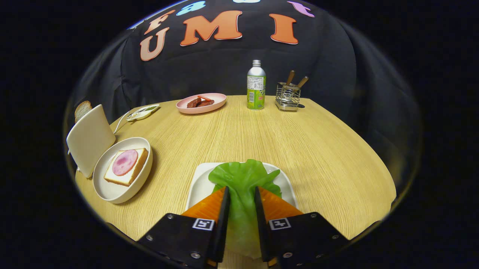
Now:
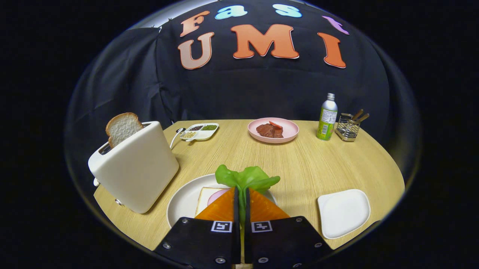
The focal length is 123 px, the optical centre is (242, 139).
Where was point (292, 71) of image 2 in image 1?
[233, 50]
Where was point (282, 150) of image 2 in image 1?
[199, 119]
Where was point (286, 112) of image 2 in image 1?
[228, 89]
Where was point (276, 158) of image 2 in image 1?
[188, 126]
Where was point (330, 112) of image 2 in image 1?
[254, 77]
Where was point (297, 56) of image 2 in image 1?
[239, 36]
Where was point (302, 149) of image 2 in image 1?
[220, 117]
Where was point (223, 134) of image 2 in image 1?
[160, 112]
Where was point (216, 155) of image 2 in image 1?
[143, 129]
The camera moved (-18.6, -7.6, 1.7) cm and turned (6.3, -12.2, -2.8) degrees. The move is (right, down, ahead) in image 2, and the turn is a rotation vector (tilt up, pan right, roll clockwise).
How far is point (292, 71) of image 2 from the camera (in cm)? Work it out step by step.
Match in image 1: (233, 50)
Lens distortion: too large to triangulate
Depth ~ 54.5 cm
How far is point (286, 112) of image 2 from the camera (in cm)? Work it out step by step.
Match in image 1: (228, 89)
Lens distortion: too large to triangulate
Depth ~ 69.7 cm
